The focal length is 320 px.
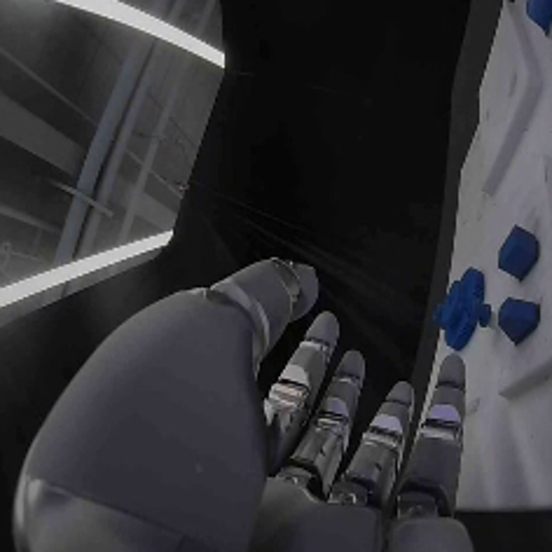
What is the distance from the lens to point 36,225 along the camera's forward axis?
73.95 inches

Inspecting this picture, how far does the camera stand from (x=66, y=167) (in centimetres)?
192.7

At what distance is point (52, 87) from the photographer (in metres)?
1.693

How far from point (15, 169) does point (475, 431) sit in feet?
8.132

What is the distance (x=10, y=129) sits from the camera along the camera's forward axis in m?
1.525

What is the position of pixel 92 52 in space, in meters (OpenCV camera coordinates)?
(-1.262, -1.324, 1.813)

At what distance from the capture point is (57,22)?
1.559 metres

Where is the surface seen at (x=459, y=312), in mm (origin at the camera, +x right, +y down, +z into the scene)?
(143, 21, 228)

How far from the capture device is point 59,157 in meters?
1.863

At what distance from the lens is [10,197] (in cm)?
166.0

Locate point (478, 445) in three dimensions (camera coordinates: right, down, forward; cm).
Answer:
(11.7, 7.4, 15.4)

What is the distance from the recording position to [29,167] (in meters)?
1.710

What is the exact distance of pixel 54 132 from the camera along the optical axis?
1.793 metres
